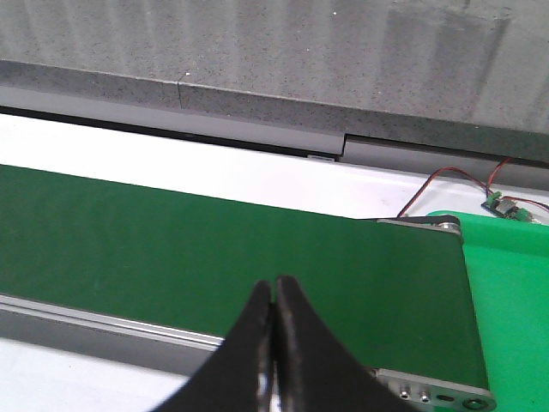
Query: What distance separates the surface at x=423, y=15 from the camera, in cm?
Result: approximately 81.3 centimetres
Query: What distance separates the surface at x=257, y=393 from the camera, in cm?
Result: approximately 6.4 centimetres
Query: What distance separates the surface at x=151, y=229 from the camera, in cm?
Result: approximately 39.1 centimetres
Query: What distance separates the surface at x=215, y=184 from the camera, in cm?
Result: approximately 55.5 centimetres
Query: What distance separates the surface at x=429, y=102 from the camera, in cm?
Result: approximately 54.5 centimetres
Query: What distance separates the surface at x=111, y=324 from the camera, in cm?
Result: approximately 33.0 centimetres
